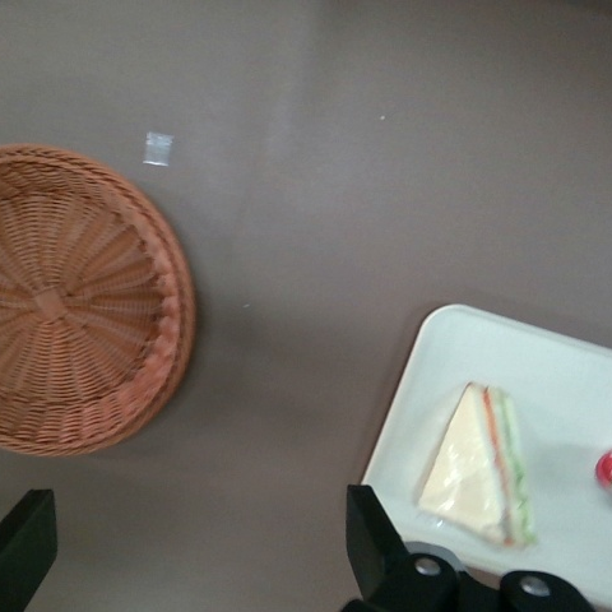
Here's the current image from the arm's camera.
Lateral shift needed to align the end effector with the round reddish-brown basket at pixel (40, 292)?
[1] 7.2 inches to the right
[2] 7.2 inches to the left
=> 2
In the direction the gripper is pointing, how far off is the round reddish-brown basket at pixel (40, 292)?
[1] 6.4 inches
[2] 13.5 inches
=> 2
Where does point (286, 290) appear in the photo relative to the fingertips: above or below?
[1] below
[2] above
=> 2
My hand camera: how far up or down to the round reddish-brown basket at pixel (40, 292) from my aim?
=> 0.7 inches up
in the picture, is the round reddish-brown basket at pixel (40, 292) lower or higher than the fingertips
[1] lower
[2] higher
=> 2
